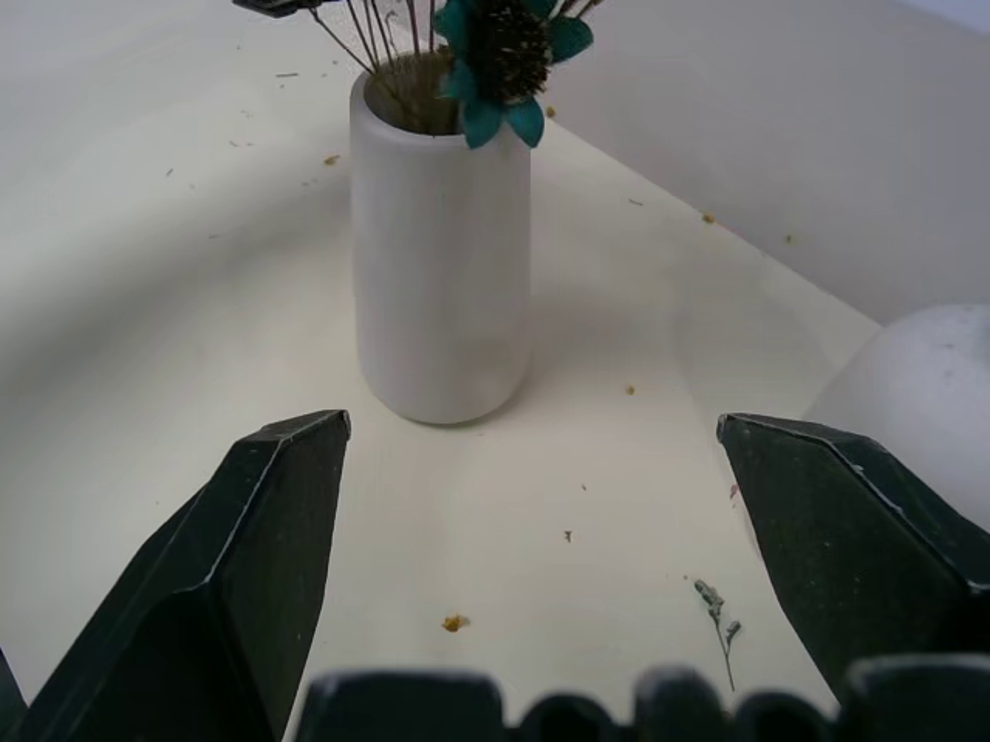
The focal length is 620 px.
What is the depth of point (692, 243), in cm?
37.5
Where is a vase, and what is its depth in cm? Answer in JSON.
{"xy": [438, 207], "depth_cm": 19.0}
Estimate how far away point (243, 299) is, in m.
0.31
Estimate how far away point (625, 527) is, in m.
0.26
